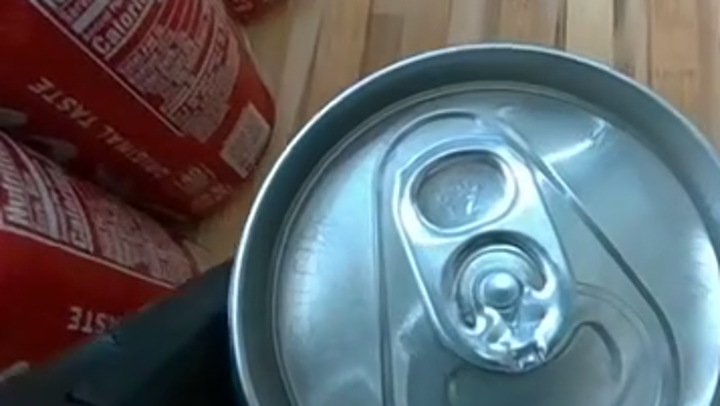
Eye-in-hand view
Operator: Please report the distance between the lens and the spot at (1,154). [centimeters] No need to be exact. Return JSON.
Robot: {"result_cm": 10}
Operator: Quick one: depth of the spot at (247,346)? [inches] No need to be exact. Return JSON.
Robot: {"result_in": 3}
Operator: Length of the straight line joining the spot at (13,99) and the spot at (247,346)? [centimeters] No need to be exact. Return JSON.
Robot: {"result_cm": 7}
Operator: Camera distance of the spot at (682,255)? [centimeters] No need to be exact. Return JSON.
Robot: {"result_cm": 7}
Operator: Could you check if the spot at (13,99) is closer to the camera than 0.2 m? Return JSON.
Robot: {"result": true}
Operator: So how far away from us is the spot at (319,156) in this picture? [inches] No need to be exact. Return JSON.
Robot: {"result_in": 3}
